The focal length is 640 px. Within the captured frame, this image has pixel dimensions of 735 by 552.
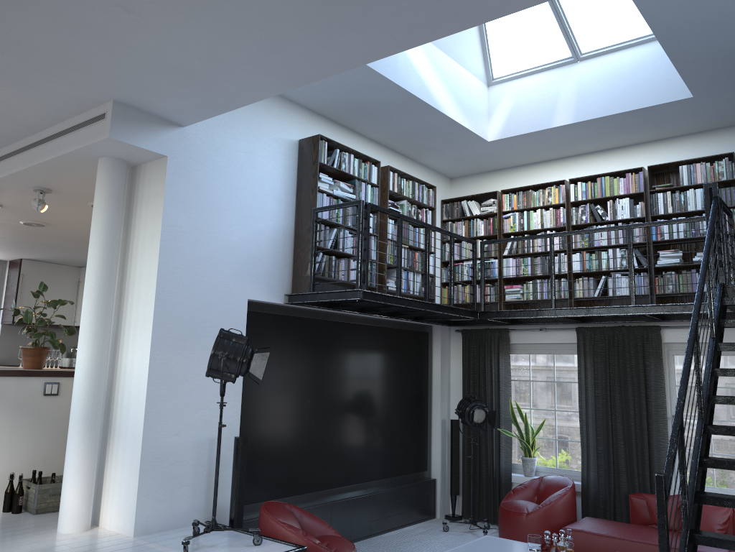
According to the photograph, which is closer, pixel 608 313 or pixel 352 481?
pixel 608 313

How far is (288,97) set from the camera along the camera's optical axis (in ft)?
21.4

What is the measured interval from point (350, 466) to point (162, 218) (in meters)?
3.49

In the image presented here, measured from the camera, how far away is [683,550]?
3264 mm

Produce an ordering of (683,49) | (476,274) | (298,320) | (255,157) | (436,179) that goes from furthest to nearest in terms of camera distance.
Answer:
(436,179)
(476,274)
(298,320)
(255,157)
(683,49)

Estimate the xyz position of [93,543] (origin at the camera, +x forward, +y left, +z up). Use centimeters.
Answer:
(461, 199, -212)

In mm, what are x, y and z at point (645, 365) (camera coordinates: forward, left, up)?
(7005, -3064, -1265)

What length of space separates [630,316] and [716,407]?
4.09ft

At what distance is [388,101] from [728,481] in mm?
5233

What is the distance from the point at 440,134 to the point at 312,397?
3.31 m

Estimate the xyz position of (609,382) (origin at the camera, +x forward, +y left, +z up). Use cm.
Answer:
(717, -272, -149)

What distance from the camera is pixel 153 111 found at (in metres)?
5.20

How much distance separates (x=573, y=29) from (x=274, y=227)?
3.81 m

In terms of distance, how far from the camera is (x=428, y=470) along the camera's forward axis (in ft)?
26.8

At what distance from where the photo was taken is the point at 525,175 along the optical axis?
27.5 ft

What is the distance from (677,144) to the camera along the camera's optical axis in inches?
285

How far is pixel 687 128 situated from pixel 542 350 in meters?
3.07

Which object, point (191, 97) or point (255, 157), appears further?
point (255, 157)

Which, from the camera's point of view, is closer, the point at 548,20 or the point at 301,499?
the point at 301,499

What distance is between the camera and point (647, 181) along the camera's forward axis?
7234mm

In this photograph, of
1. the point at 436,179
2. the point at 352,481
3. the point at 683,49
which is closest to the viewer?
the point at 683,49

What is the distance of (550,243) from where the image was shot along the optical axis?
7013 mm

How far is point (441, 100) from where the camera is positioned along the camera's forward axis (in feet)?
22.2
